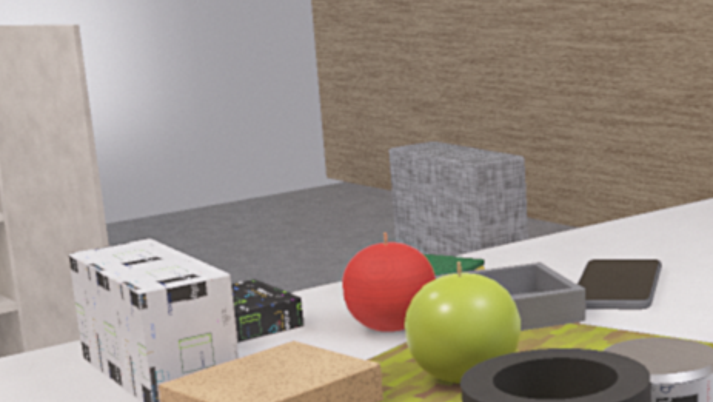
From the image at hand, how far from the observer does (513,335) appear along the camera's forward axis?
88.9 centimetres

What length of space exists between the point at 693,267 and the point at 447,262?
0.755 ft

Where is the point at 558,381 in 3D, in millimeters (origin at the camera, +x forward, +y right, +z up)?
(803, 127, -114)

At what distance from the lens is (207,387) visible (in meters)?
0.864

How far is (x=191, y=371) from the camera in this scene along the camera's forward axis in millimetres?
916

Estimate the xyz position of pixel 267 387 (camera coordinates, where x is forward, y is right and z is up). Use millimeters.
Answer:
(853, -59, -123)

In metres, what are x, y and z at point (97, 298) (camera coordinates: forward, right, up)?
(0.976, -0.192, -0.073)

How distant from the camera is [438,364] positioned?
2.897ft

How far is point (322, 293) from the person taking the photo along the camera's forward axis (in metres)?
1.182

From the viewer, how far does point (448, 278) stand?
0.905 metres

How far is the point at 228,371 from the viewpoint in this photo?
0.892m

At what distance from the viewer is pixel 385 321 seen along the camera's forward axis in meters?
1.021

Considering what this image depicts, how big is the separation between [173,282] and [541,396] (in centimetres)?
27.3

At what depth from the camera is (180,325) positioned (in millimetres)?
907
